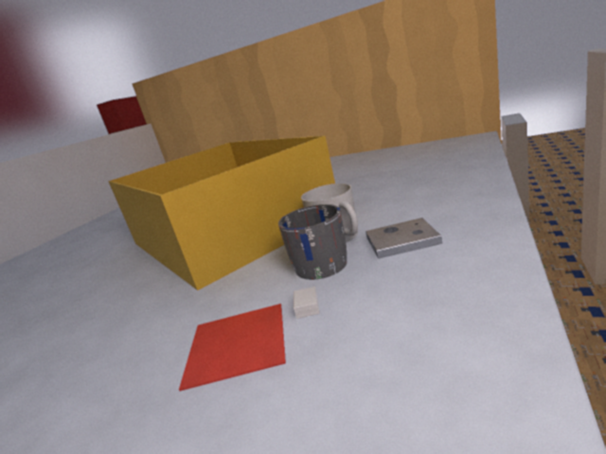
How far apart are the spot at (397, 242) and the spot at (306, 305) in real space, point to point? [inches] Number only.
6.7
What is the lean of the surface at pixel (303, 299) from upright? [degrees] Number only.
90
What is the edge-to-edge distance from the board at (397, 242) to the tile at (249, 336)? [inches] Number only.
5.8
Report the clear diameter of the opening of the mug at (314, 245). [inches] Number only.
3.1
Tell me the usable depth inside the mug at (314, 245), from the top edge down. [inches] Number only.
2.7
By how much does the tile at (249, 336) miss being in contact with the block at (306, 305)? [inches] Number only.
0.6
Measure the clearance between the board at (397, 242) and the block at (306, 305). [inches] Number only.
4.2
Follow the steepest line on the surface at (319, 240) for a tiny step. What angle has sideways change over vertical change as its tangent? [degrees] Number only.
1
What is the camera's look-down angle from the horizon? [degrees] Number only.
20
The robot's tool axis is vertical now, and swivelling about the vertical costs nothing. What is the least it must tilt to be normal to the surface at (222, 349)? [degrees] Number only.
0
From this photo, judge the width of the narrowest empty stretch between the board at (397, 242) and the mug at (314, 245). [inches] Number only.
1.5
